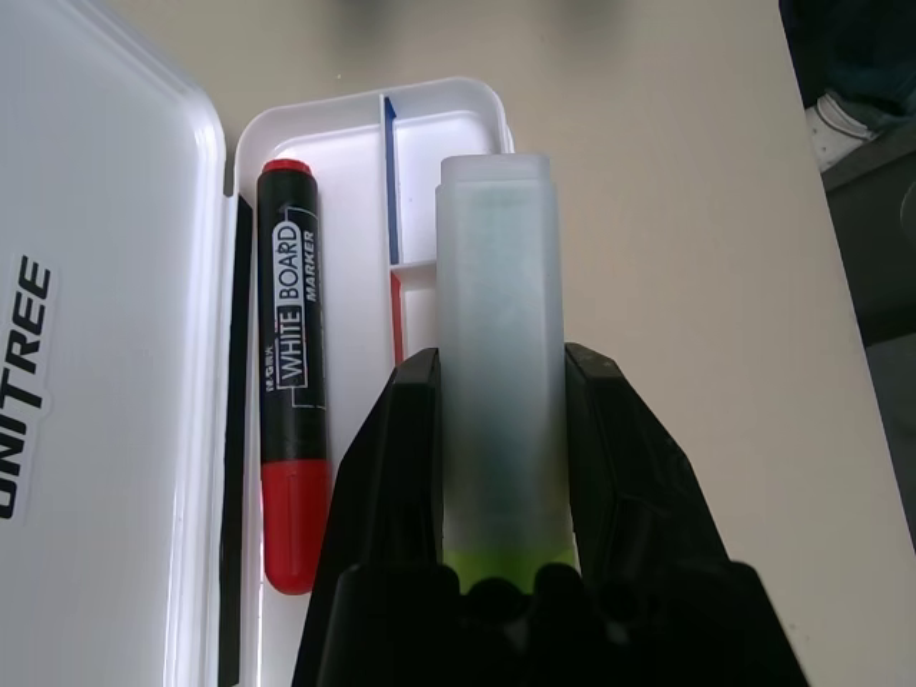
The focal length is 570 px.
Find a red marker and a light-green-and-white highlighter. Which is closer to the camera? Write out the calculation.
Red marker: at (289, 430), depth ≈ 14.7 cm
Light-green-and-white highlighter: at (495, 387), depth ≈ 10.4 cm
Comparison: 10.4 < 14.7
Answer: light-green-and-white highlighter
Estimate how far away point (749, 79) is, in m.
0.177
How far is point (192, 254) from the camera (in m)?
0.162
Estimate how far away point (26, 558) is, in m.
0.109
